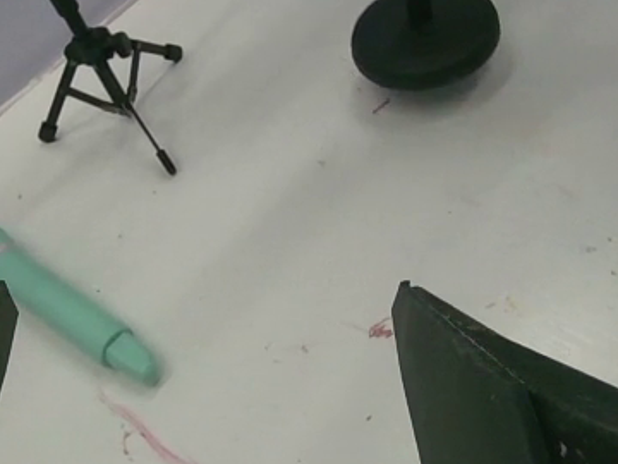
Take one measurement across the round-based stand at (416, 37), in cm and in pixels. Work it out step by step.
True size ≈ 11.0 cm
Opposite edges: (352, 52), (499, 19)
Size in pixels = √((499 - 352)² + (52 - 19)²) = 151 px
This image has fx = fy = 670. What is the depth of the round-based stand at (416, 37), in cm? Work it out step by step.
Distance from the camera = focal length · true size / size in pixels = 670 · 11.0 / 151 = 48.8 cm
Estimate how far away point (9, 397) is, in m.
0.48
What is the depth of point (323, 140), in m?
0.54
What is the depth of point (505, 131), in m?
0.49
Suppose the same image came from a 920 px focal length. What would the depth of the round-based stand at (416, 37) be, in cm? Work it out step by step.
Distance from the camera = focal length · true size / size in pixels = 920 · 11.0 / 151 = 67.0 cm
